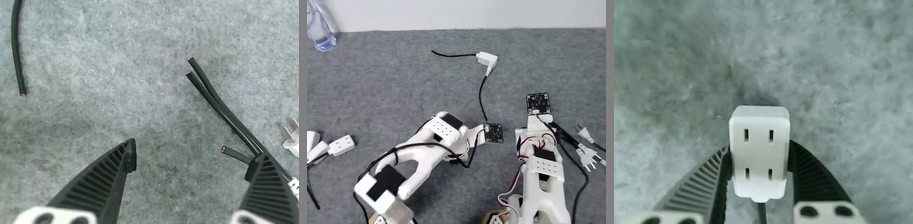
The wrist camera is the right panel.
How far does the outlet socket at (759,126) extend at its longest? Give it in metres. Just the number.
0.055
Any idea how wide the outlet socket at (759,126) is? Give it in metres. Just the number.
0.030
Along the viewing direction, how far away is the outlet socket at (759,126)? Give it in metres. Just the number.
0.102
